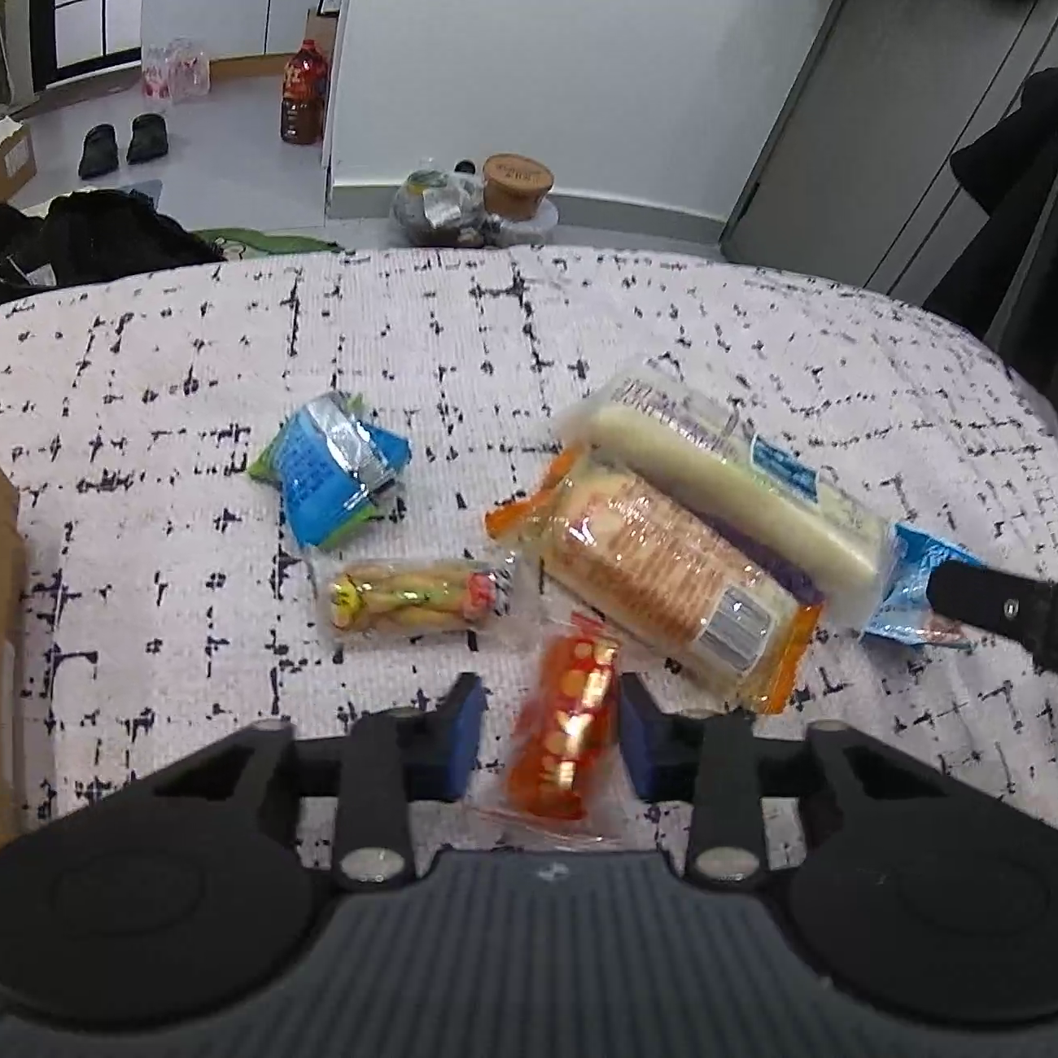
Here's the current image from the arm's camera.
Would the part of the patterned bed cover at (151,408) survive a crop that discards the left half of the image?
no
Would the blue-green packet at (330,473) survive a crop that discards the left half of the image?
no
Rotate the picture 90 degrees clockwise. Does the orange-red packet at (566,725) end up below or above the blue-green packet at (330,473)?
below
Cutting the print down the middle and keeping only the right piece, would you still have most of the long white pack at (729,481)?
yes
